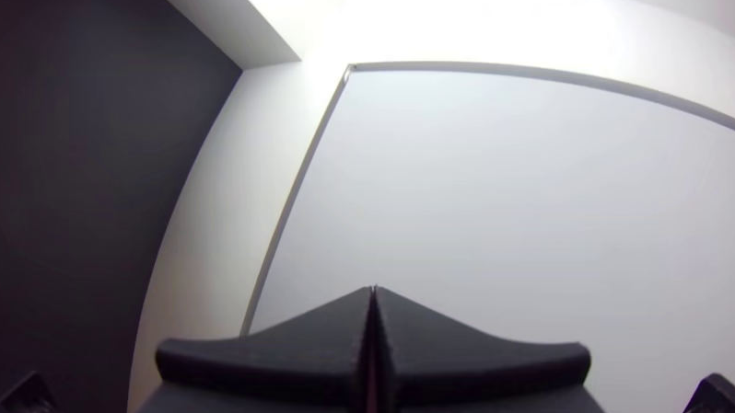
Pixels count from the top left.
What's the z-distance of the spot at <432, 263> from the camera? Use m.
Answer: 0.584
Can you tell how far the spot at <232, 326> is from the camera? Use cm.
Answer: 71.9
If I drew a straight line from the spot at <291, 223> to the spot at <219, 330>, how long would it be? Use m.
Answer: 0.353
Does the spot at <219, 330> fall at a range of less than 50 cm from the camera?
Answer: No.
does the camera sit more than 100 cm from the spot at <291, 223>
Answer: No.
